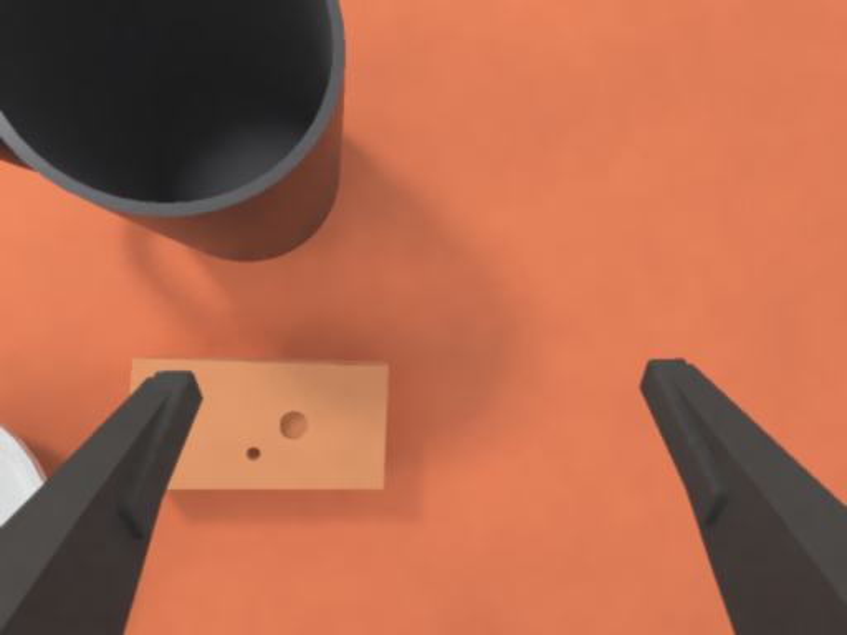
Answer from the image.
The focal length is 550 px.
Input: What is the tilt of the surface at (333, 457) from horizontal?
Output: about 0 degrees
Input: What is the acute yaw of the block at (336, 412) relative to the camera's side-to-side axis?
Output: about 2 degrees
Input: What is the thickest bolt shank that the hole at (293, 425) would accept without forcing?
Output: about 11 millimetres
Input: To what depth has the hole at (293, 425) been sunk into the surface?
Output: about 5 millimetres
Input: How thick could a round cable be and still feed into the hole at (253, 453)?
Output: about 5 millimetres
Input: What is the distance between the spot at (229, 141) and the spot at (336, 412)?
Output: about 121 millimetres
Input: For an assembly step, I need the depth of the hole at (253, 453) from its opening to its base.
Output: about 5 millimetres
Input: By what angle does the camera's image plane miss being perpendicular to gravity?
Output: about 8 degrees
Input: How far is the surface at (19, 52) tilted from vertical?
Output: about 1 degree
